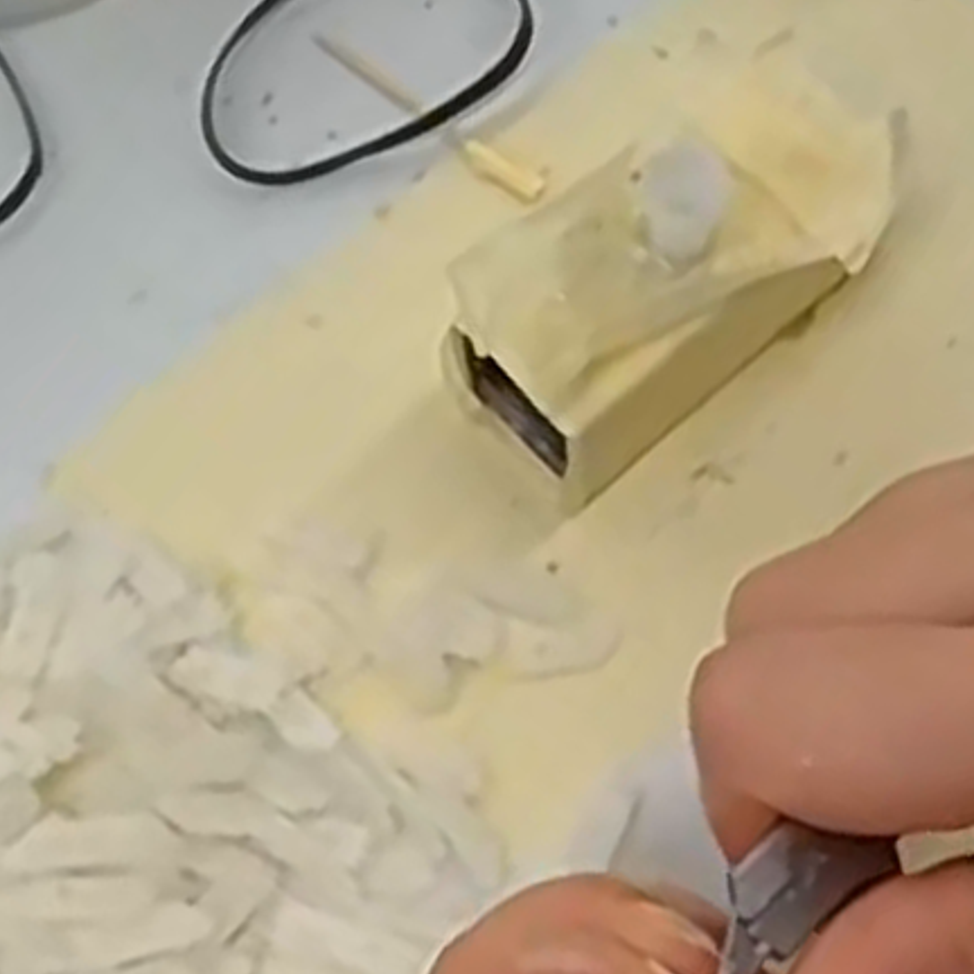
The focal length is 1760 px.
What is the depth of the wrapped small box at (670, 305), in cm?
30.6
